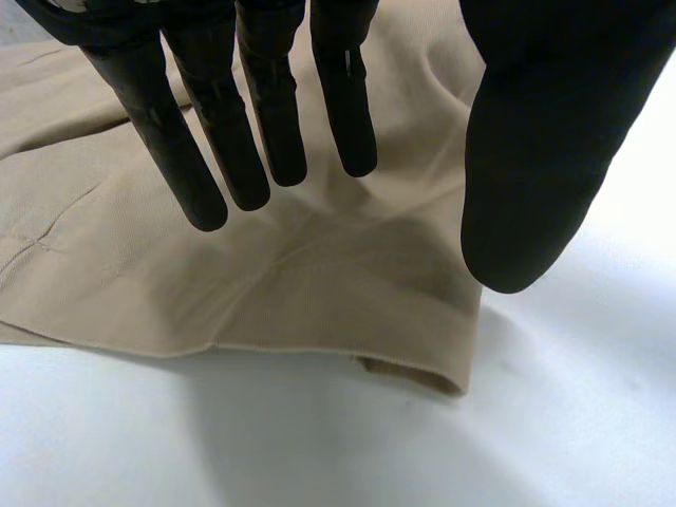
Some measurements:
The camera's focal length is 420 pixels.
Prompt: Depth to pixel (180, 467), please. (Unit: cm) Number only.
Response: 26.7

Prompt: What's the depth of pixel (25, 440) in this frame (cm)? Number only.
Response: 28.1

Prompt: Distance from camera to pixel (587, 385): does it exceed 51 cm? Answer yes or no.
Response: no

